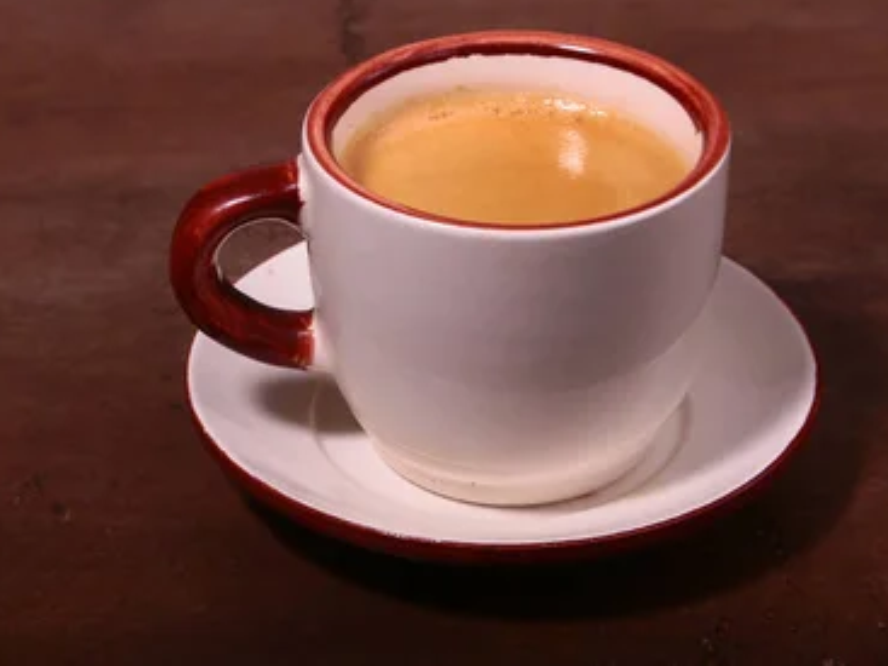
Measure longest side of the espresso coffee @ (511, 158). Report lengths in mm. Judging from the image, the espresso coffee @ (511, 158) is about 64 millimeters long.
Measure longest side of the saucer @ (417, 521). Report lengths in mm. Judging from the image, the saucer @ (417, 521) is about 108 millimeters long.
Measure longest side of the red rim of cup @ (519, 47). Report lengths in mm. Judging from the image, the red rim of cup @ (519, 47) is about 75 millimeters long.
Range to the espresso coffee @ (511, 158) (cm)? Relative to the camera, the espresso coffee @ (511, 158) sits at a depth of 48.3 centimeters.
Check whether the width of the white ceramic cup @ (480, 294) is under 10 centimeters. Yes
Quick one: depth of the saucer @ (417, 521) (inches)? From the viewpoint of this photo, the saucer @ (417, 521) is 18.1 inches away.
